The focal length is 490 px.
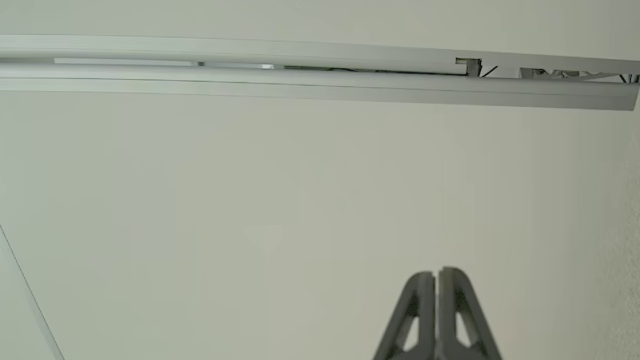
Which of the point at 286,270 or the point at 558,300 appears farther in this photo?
the point at 286,270

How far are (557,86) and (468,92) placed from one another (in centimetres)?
12.3

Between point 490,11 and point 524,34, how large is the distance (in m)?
0.054

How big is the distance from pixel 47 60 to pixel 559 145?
0.743 metres

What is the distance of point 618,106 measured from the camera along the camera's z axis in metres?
0.626

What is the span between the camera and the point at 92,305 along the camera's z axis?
983 mm

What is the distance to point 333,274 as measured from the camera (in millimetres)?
839

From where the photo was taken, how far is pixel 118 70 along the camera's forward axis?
79.2cm

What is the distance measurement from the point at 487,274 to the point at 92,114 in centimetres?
64.8

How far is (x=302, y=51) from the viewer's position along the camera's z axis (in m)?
0.714

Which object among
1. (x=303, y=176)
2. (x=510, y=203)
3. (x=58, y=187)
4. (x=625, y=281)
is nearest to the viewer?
(x=625, y=281)

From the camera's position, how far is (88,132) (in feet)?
2.763

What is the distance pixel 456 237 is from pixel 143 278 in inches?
21.77

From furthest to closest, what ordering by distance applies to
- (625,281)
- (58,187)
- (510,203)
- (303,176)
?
(58,187), (303,176), (510,203), (625,281)

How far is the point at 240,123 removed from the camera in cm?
77.7

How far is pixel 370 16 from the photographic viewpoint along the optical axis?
0.674m

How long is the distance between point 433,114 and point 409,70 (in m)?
0.068

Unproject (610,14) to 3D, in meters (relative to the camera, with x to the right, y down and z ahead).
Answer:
(0.369, -0.217, 0.593)

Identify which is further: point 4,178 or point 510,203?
point 4,178

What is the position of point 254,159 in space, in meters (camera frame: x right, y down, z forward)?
(-0.094, -0.029, 0.794)

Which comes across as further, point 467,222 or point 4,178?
point 4,178

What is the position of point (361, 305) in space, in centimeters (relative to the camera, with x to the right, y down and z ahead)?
(7.0, 21.8, 84.9)

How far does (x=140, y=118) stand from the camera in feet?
2.668
